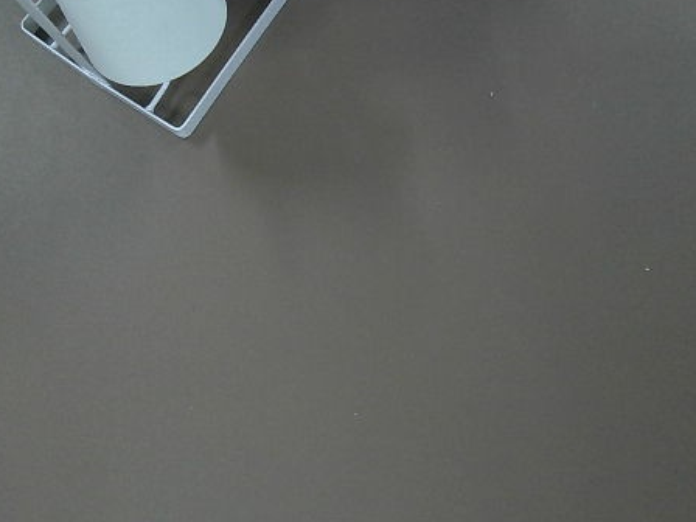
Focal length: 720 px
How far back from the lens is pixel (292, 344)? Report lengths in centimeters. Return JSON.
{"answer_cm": 41.6}
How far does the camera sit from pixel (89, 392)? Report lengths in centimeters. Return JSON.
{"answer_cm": 42.0}
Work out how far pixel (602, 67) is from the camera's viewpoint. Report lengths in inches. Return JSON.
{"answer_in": 17.0}
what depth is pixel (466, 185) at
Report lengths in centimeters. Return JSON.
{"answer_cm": 42.5}
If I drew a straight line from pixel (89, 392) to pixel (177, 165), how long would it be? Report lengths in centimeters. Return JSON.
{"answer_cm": 14.4}
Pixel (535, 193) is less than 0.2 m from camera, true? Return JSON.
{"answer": false}
